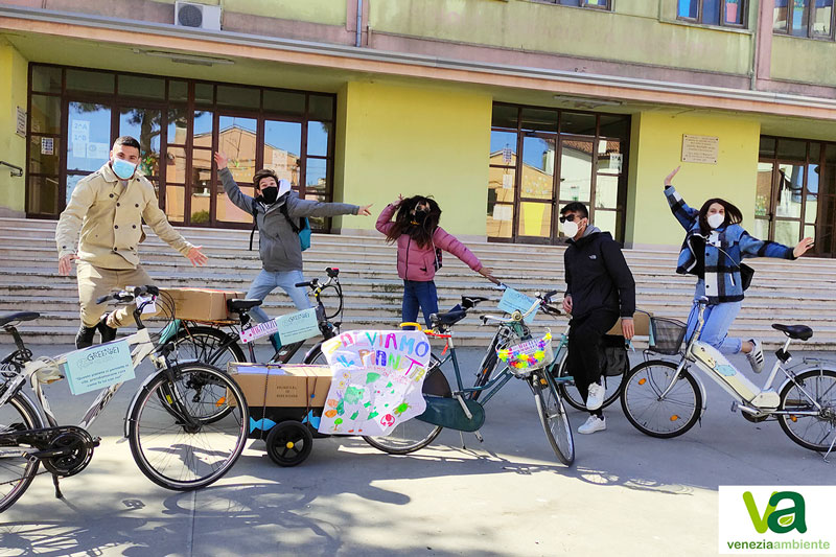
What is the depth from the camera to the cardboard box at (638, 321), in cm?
530.5
